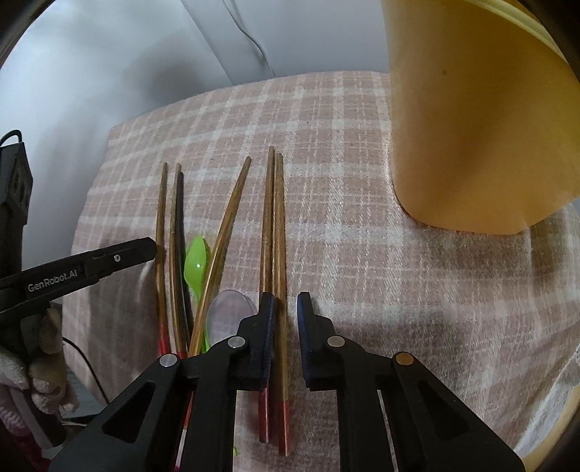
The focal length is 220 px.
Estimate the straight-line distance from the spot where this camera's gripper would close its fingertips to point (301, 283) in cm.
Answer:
1.5

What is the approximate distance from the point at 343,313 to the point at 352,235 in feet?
0.158

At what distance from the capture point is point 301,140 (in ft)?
0.549

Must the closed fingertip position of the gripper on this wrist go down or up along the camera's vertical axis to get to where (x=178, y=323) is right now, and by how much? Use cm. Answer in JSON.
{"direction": "down", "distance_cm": 2.4}

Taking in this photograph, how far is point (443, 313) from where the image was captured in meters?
0.105

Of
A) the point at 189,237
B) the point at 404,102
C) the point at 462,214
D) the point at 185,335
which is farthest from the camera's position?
the point at 189,237

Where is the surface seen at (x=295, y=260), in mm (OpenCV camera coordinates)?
(6, 12, 141)

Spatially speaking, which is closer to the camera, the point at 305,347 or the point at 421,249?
the point at 305,347

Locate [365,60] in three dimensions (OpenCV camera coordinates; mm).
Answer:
(113, -256, 225)

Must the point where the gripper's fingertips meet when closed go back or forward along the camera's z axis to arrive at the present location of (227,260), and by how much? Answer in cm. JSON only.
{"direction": "forward", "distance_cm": 2.4}

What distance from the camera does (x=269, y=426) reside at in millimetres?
107

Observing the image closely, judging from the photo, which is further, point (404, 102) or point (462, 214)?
point (462, 214)

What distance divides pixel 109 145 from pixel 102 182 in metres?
0.091

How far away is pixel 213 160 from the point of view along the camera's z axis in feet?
0.612

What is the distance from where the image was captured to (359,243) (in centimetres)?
13.3

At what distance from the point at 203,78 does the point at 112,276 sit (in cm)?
43.6

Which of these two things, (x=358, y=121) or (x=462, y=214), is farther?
(x=358, y=121)

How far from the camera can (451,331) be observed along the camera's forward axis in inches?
3.91

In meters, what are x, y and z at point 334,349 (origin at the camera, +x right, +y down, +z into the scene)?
(0.017, 0.039, 0.072)

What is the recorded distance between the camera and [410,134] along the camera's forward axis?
79 millimetres

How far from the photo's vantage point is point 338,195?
14.6 cm

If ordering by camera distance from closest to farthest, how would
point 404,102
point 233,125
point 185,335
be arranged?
point 404,102 < point 185,335 < point 233,125

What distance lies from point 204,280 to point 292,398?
9.8 centimetres

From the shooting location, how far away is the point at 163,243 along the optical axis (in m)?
0.174

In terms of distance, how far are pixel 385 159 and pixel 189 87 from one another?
0.440m

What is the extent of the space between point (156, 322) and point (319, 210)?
15.7cm

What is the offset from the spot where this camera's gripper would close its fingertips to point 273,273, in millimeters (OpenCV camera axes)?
(-9, -16, 12)
